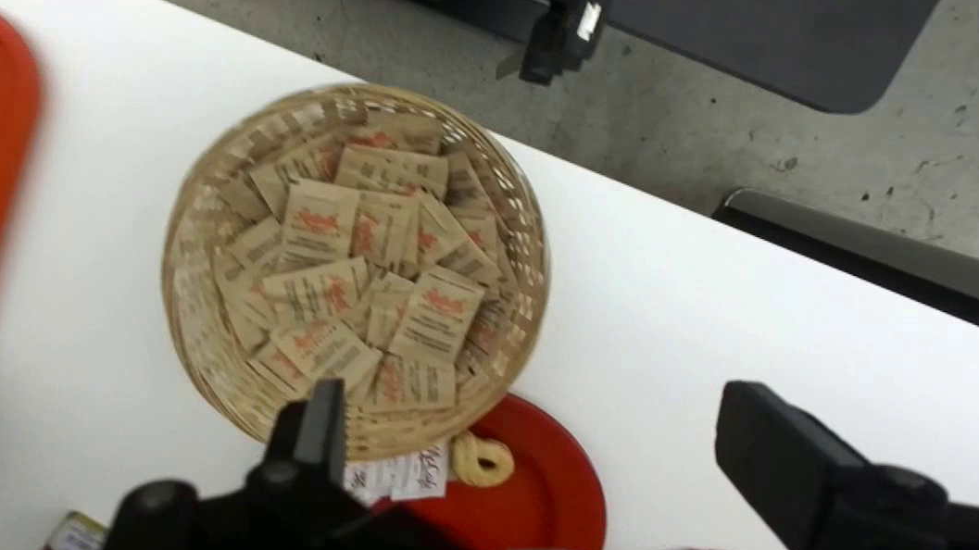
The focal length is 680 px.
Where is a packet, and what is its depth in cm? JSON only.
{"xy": [446, 295], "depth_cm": 42.7}
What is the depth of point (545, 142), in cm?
134.7
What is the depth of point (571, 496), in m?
0.516
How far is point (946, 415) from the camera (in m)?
0.490
